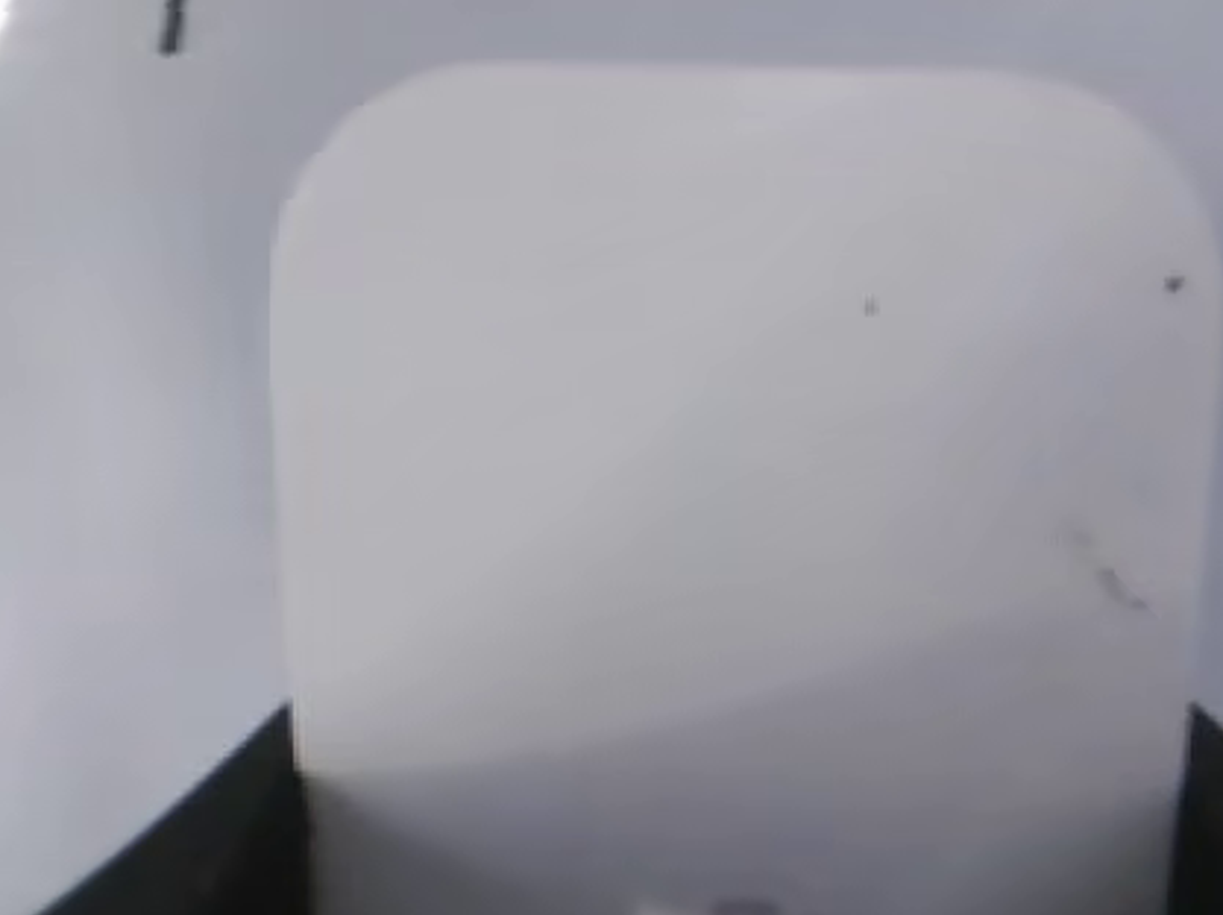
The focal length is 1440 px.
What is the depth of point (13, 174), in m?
0.200
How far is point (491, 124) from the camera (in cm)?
9.2
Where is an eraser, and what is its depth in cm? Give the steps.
Position in the image: (740, 473)
Endpoints: (285, 648), (1195, 648)
Size in the image = 1195 − 285 = 910 px
Actual size ≈ 6.1 cm
Depth = focal length × actual size / size in the image = 1440 × 6.1 / 910 = 9.7 cm
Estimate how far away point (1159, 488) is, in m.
0.095
